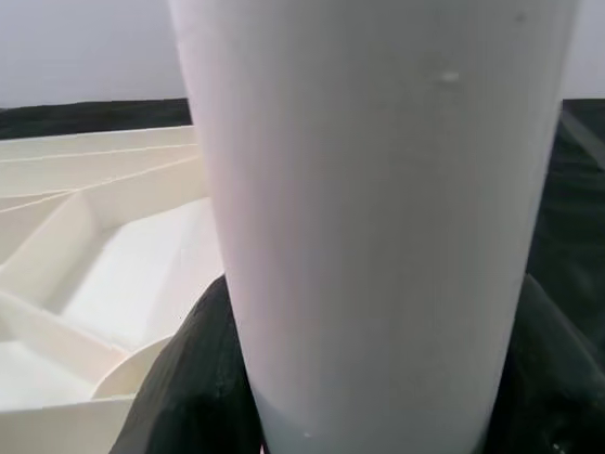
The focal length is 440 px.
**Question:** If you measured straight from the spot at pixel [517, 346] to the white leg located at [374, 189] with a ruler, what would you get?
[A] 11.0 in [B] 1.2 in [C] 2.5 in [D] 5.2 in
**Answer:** B

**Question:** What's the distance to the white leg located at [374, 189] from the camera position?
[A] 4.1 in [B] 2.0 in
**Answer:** B

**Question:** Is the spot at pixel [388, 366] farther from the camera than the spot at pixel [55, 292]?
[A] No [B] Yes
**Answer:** A

